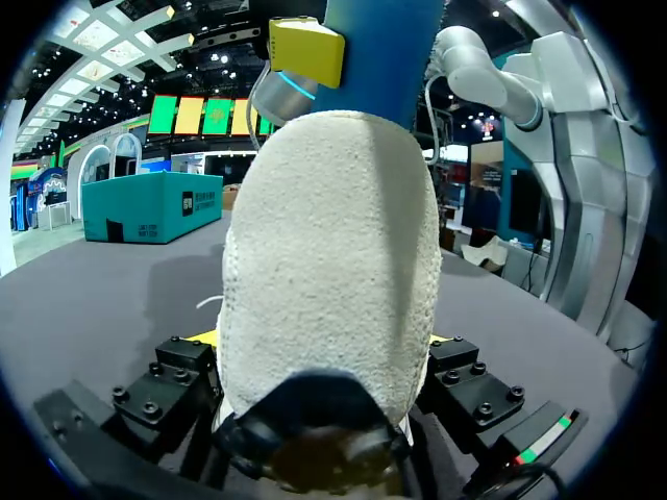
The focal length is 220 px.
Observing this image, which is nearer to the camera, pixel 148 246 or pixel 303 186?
pixel 303 186

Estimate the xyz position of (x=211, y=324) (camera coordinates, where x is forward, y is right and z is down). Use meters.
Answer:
(0.154, -0.093, 0.061)

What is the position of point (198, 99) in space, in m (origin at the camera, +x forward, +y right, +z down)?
(3.851, -3.173, -3.733)

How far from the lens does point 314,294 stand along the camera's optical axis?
51 mm

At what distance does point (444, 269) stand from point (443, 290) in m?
0.098

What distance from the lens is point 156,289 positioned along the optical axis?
0.188m

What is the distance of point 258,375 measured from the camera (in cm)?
4.8

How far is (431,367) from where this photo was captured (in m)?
0.066

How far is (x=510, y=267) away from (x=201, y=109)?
6.225 metres

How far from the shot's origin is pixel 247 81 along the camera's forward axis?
4228mm

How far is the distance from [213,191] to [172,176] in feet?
0.783

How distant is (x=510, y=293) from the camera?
23.9cm

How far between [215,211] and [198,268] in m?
0.416

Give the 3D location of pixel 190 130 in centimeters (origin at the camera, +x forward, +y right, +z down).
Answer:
(404.4, -330.4, -288.9)

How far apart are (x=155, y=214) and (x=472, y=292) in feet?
1.774

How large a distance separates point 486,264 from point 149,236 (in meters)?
2.275

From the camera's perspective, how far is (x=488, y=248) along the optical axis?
1.905 metres

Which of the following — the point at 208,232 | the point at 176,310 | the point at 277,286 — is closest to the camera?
the point at 277,286

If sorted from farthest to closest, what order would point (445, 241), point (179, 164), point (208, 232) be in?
1. point (179, 164)
2. point (445, 241)
3. point (208, 232)

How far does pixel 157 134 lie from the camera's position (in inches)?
142.84

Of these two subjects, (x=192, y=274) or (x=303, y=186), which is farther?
(x=192, y=274)

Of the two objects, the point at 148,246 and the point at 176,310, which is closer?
the point at 176,310

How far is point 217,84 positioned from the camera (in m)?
3.937
